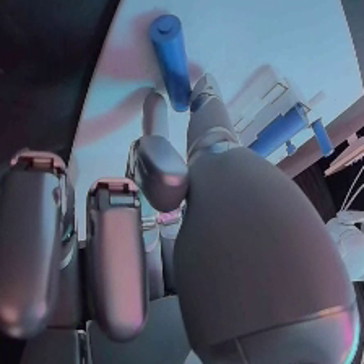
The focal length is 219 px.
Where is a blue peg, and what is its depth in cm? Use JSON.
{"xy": [169, 54], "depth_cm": 9.6}
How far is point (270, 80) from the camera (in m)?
0.151
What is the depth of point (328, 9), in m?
0.123
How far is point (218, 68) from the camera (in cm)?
13.4
